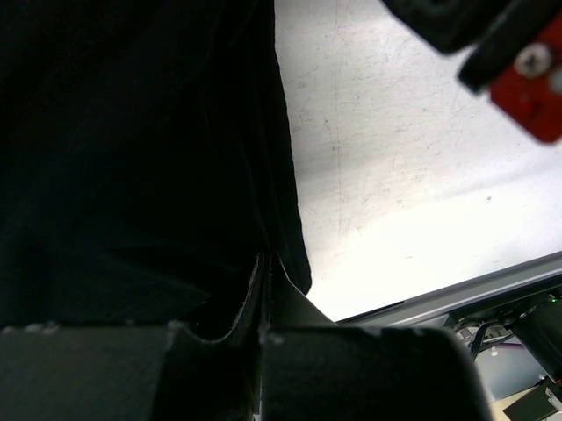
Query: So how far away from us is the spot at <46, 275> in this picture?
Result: 13 centimeters.
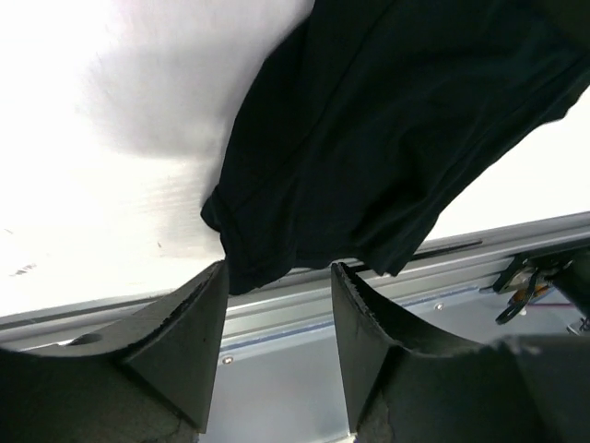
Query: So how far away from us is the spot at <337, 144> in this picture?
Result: 19 centimeters.
